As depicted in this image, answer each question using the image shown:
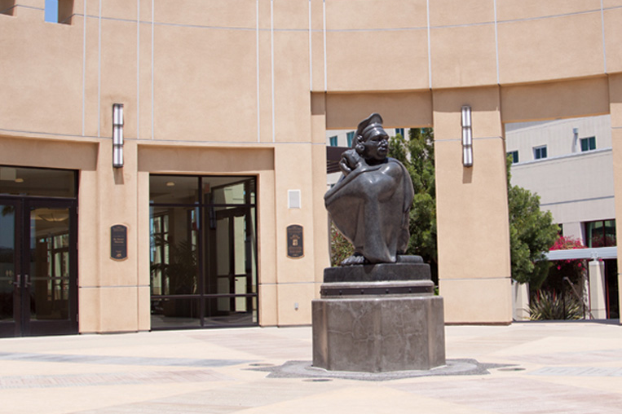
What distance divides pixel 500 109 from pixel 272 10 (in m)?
5.45

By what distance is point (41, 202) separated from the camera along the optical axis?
16842mm

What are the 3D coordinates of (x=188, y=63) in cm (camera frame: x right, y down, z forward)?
(-262, -308, 1768)

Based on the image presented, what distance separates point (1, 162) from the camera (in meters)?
16.4

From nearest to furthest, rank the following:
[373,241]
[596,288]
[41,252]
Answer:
[373,241] < [41,252] < [596,288]

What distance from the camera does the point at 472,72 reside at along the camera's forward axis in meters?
17.6

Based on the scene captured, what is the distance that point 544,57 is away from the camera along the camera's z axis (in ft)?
56.5

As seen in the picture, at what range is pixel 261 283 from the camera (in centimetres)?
1806

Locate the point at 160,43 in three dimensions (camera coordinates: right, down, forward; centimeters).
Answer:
(-320, -347, 1755)

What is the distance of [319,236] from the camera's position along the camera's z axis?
18.2 m

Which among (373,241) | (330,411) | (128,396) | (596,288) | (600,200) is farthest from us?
(600,200)

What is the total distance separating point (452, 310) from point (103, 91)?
863cm

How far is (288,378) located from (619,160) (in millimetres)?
10631

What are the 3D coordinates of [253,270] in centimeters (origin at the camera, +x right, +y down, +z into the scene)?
(-128, 143, 1850)

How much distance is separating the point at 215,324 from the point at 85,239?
3.39m

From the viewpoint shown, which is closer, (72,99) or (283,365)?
(283,365)

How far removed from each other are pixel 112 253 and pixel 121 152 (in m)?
2.06

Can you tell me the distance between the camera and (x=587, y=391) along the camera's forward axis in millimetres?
7214

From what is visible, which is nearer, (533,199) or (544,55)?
(544,55)

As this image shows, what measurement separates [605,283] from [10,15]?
941 inches

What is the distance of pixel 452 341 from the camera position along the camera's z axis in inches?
524

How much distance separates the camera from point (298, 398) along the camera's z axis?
7.14 m

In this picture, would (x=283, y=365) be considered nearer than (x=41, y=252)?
Yes
